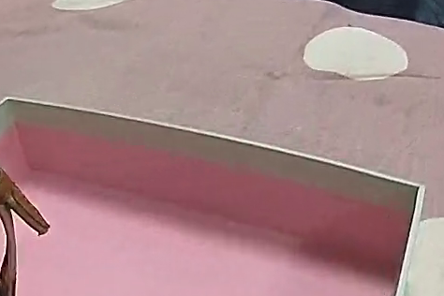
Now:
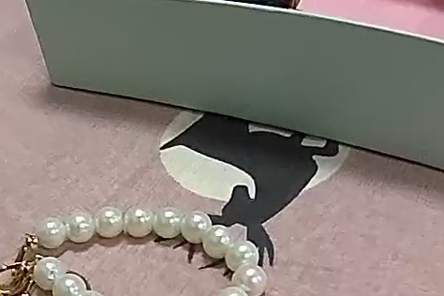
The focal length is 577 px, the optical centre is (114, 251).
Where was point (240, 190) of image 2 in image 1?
out of view
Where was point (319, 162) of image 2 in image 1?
out of view
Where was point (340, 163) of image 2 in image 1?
out of view
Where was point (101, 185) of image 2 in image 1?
out of view
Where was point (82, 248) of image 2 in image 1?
out of view
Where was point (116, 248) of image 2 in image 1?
out of view
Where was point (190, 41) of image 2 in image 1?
out of view
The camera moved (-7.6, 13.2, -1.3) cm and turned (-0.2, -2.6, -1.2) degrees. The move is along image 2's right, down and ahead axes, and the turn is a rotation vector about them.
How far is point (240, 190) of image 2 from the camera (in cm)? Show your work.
Match in image 1: out of view, so can't triangulate
Estimated depth ≈ 18.7 cm
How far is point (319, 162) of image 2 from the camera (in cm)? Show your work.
Match in image 1: out of view, so can't triangulate
Estimated depth ≈ 19.0 cm
